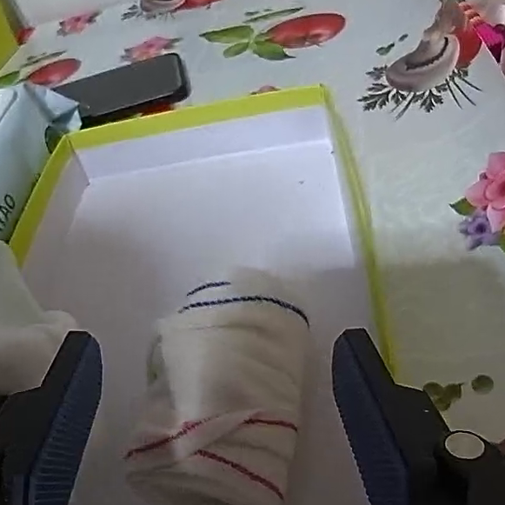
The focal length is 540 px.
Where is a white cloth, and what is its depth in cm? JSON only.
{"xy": [212, 450], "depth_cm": 12.6}
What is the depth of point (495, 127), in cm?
22.8
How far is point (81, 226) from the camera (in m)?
0.28
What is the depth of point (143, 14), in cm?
55.6
